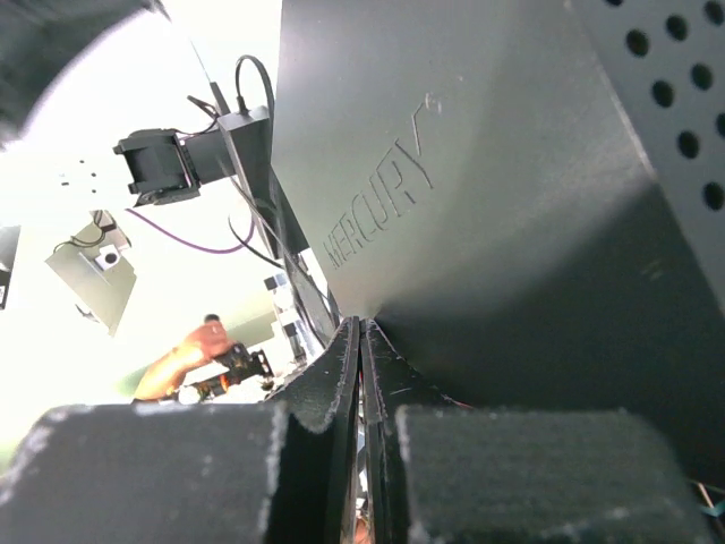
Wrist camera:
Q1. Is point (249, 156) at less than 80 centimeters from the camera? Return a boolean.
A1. True

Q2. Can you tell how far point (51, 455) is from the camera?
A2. Roughly 3 centimeters.

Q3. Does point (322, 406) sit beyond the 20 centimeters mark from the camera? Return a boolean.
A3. False

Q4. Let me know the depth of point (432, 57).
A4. 6 centimeters.

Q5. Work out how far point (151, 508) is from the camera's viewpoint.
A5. The depth is 3 centimeters.

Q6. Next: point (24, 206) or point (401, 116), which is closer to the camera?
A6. Point (401, 116), it seems.

